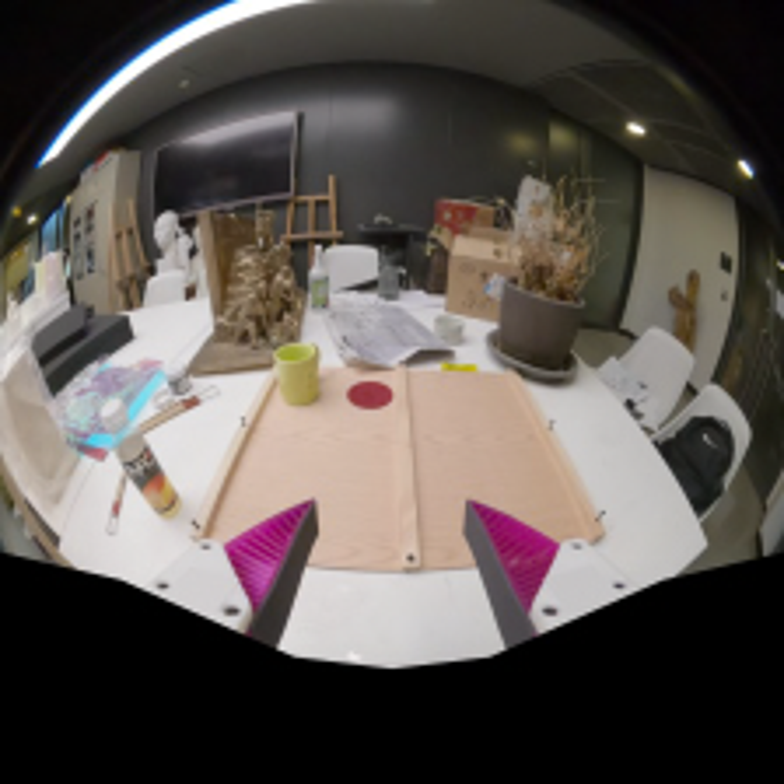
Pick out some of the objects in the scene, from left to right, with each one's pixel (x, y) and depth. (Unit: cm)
- white chair: [166, 288]; 152.8 cm
- wooden board: [211, 358]; 63.8 cm
- yellow-green mug: [299, 362]; 51.3 cm
- white chair: [348, 264]; 177.1 cm
- newspaper: [362, 334]; 82.7 cm
- dark red disc: [369, 393]; 60.8 cm
- wooden board: [393, 488]; 42.0 cm
- white cup: [446, 327]; 80.1 cm
- cardboard box: [456, 215]; 192.5 cm
- cardboard box: [474, 260]; 92.0 cm
- potted dried plant: [554, 236]; 65.3 cm

